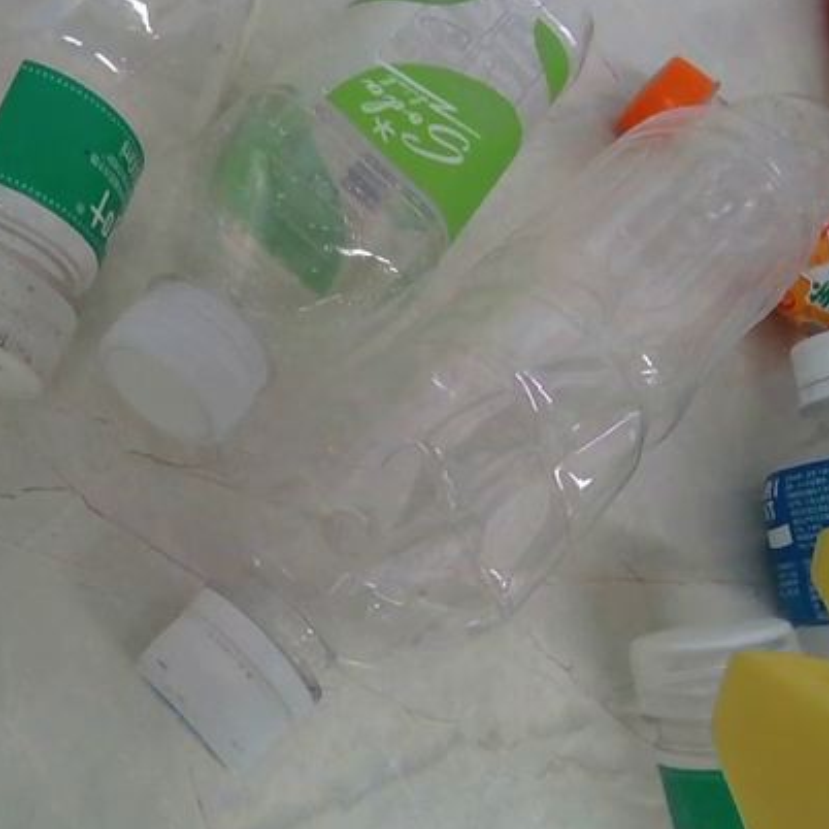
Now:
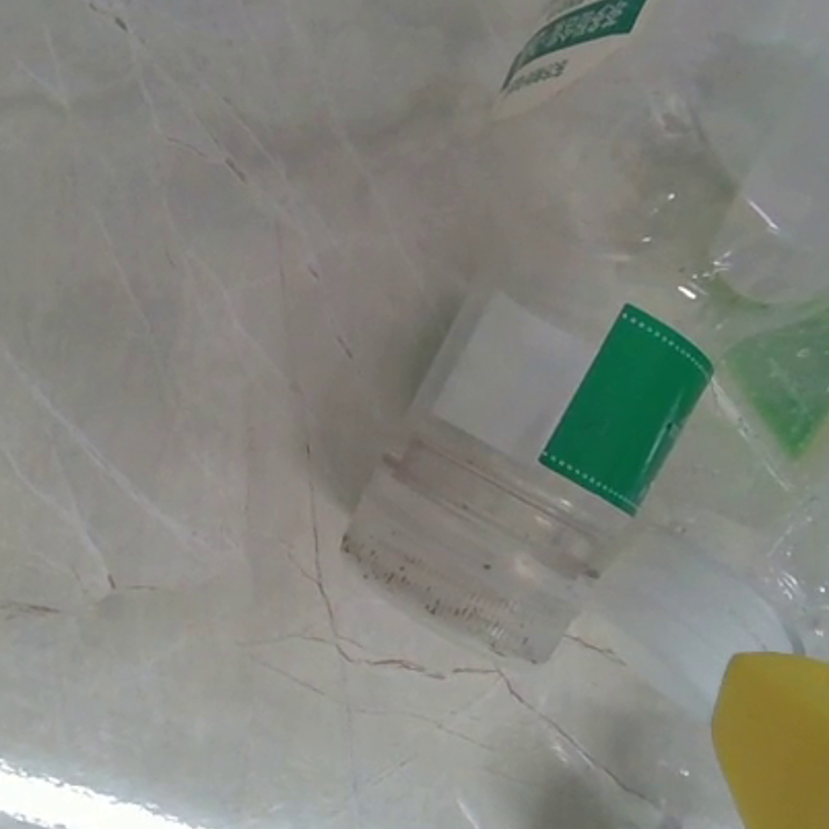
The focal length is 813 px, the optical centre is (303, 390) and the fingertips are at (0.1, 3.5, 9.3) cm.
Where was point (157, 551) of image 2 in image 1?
out of view
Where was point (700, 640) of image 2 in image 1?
[180, 339]
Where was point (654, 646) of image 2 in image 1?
[150, 354]
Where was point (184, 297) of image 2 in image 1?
out of view
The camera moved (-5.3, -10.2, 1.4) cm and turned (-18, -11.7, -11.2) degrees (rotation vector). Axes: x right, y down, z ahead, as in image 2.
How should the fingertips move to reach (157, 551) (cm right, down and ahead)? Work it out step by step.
In image 1: out of view, so can't triangulate
Depth by eye ≈ 15.1 cm
Right of the camera = (x − centre x) × depth ÷ focal length = (157 − 303) × 15.1 ÷ 813 = -2.7 cm
Down from the camera = (y − centre y) × depth ÷ focal length = (551 − 390) × 15.1 ÷ 813 = 3.0 cm
Offset = (right, down, depth) − fingertips = (-2.7, 3.0, 15.1) − (0.1, 3.5, 9.3) = (-2.8, -0.5, 5.8) cm
If I closed now, would that point be between the fingertips? no
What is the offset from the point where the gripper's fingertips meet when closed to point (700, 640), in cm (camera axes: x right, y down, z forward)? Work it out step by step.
In image 1: (180, 339)
Lens distortion: small
Without the rotation = (180, 339) rotated by (18, 11.7, 11.2) degrees = (384, 62)
Parallax in y = 62 − 640 = -578 px
Pixels from centre = 62 − 390 = -328 px
Depth = (focal length × move down − pixels from centre × move ahead) ÷ parallax = (813 × (-10.2) − (-328) × 1.4) ÷ (-578) = (-8292.6 − (-459.2)) ÷ (-578) = -7833.4 ÷ (-578) = 13.6 cm
Right of the camera = (x − centre x) × depth ÷ focal length = (700 − 303) × 13.6 ÷ 813 = 6.6 cm
Down from the camera = (y − centre y) × depth ÷ focal length = (640 − 390) × 13.6 ÷ 813 = 4.2 cm
Offset = (right, down, depth) − fingertips = (6.6, 4.2, 13.6) − (0.1, 3.5, 9.3) = (6.5, 0.7, 4.3) cm
If I closed now, would that point be between the fingertips? no
